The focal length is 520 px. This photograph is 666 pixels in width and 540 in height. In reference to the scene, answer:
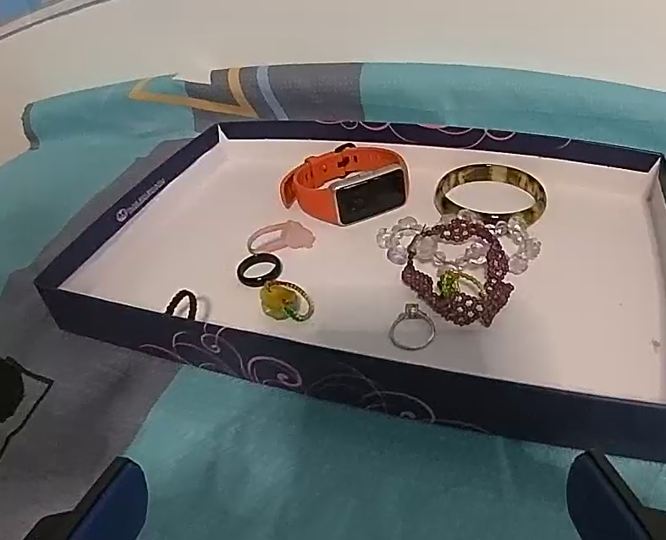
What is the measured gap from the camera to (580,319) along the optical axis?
0.203 meters

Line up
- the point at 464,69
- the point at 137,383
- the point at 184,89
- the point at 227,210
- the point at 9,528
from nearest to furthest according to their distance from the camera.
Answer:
the point at 9,528 → the point at 137,383 → the point at 227,210 → the point at 464,69 → the point at 184,89

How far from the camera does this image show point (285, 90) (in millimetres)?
408

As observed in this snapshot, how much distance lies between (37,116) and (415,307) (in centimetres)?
53.5

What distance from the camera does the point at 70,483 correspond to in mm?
174

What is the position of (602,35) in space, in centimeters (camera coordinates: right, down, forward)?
(18.5, -17.0, 30.2)

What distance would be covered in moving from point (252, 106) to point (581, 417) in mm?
373

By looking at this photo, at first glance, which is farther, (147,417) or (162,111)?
(162,111)

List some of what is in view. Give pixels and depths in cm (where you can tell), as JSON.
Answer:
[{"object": "purple beaded bracelet", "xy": [458, 275]}, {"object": "black ring", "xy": [261, 270]}, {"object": "shallow dark blue box", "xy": [377, 385], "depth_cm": 17.1}, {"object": "orange watch", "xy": [346, 189], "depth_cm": 26.8}, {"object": "yellow stone ring", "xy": [287, 304]}, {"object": "mottled bangle", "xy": [492, 193]}]

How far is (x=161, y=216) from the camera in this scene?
31.2 centimetres

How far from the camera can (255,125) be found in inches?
13.77

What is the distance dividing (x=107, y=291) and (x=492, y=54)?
304mm

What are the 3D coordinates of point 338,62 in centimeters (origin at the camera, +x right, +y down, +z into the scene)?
(0.3, -16.8, 39.7)

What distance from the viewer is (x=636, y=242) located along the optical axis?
9.36 inches

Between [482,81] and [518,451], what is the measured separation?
0.904ft

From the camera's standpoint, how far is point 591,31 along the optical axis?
0.304 m

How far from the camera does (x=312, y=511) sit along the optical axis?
0.155 metres
